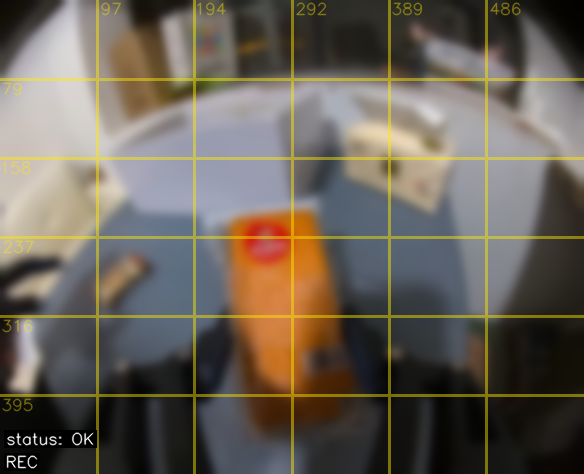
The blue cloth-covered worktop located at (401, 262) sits 19.2 cm from the camera.
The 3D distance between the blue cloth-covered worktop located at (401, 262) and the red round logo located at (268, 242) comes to 14.3 cm.
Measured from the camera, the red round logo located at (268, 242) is 11.0 cm away.
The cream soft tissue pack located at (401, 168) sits 22.3 cm from the camera.
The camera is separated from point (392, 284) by 17.9 cm.
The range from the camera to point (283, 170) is 20.1 cm.
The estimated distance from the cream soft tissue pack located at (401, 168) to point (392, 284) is 13.9 cm.
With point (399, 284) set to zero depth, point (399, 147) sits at 3.2 cm.
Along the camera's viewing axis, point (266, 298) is 9.9 cm out.
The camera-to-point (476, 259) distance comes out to 41.9 cm.
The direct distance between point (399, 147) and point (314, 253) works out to 18.9 cm.
